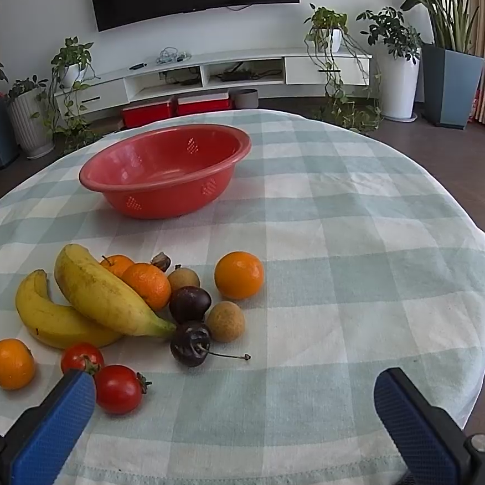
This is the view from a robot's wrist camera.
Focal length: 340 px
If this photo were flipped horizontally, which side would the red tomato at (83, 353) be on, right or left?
right
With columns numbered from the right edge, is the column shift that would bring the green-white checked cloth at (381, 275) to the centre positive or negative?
positive
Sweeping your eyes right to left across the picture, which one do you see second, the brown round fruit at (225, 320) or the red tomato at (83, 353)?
the red tomato
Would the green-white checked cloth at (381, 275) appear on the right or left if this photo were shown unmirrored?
right
